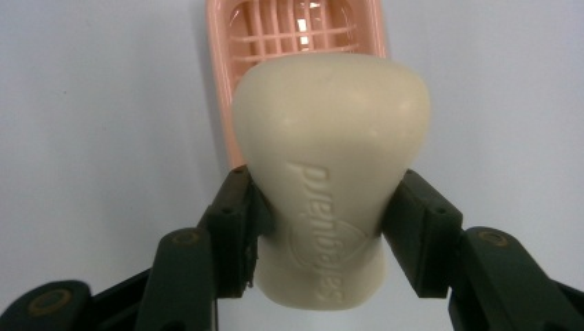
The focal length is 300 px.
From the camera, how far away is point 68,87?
0.503 feet

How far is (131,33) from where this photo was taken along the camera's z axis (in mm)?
155

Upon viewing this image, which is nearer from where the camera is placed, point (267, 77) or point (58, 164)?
point (267, 77)

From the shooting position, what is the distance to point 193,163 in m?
0.171

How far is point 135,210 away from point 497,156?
0.787 feet

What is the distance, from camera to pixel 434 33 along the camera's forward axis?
18.6 cm

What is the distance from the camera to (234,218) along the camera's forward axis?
7.0 centimetres

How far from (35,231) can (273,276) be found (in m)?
0.149

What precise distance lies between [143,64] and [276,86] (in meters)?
0.118

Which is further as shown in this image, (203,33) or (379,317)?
(379,317)

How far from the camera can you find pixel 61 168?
159 mm

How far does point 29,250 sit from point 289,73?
0.182m

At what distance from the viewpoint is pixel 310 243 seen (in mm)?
86

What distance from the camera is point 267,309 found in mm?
196

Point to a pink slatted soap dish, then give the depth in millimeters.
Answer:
(303,26), 162 millimeters

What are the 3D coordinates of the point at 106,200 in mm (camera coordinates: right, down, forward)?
(-103, 20, 166)

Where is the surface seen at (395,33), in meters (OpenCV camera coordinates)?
(0.064, -0.080, 0.181)

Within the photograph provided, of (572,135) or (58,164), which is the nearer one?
(58,164)
